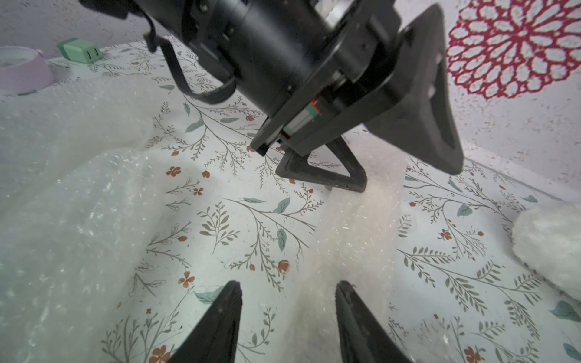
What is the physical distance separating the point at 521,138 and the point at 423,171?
0.197 metres

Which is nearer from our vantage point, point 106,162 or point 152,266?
point 106,162

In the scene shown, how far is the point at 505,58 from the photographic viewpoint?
1.015 feet

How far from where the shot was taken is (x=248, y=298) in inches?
7.01

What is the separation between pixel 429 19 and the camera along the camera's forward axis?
89mm

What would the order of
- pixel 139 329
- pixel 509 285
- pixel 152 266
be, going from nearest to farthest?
pixel 139 329
pixel 152 266
pixel 509 285

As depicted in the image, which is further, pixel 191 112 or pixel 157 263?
pixel 191 112

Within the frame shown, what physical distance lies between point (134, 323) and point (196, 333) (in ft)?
0.463

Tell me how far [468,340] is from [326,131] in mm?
225

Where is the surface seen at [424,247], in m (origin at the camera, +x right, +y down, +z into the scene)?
(0.157, 0.074, 0.234)

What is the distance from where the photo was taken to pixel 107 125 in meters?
0.218

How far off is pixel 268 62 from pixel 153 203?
138mm

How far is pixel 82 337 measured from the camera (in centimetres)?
11.3

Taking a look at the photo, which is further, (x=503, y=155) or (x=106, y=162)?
(x=503, y=155)

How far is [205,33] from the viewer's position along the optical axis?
0.095 meters

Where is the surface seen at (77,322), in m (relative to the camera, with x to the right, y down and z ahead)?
(-0.116, 0.074, 0.111)

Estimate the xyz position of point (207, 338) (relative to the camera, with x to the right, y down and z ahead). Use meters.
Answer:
(-0.025, 0.046, 0.063)

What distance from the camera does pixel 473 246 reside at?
0.243 m

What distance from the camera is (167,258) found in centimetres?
18.9

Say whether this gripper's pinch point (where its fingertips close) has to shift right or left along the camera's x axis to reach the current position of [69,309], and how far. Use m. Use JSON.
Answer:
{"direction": "left", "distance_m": 0.119}

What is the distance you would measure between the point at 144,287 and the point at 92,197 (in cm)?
8.5

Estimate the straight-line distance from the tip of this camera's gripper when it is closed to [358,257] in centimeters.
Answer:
8.1

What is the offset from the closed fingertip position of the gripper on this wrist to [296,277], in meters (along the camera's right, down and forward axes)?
(0.008, 0.038, 0.099)

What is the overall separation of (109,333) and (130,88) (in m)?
0.230

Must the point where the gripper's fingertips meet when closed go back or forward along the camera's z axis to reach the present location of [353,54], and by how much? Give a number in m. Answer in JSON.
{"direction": "back", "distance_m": 0.026}

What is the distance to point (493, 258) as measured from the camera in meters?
0.236

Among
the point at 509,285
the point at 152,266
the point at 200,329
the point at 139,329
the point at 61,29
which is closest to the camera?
the point at 200,329
